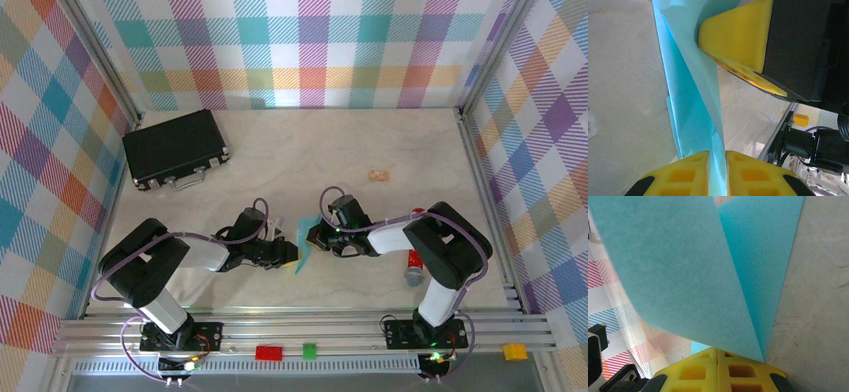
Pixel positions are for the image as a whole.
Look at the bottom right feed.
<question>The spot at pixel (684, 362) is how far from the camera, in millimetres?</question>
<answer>72 mm.</answer>
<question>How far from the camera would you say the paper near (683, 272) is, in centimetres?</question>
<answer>6.1 cm.</answer>
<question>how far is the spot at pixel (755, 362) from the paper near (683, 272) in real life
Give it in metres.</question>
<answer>0.049 m.</answer>
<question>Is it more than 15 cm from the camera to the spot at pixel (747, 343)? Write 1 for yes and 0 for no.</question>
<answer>0</answer>
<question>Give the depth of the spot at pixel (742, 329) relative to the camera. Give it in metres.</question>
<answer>0.068 m.</answer>
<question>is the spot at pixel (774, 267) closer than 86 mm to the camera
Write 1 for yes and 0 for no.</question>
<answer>1</answer>
